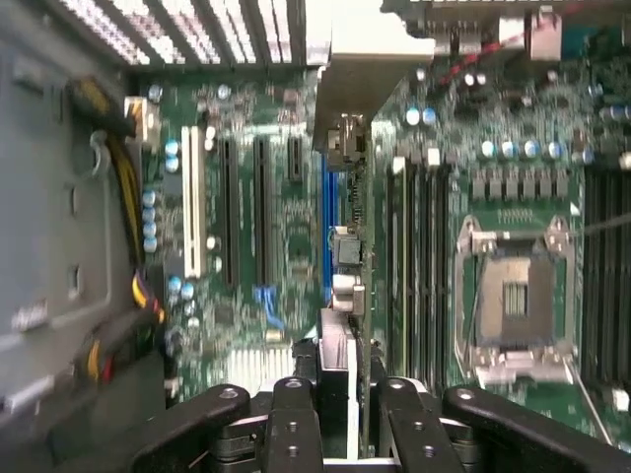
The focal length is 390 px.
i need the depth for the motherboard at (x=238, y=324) 9.5 inches
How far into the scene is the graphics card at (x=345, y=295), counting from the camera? 5.2 inches
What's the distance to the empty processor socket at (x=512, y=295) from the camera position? 9.5 inches
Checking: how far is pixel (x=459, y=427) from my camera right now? 3.8 inches
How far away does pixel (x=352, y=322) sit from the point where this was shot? 5.5 inches
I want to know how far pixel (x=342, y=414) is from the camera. 4.5 inches
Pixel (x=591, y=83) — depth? 9.4 inches
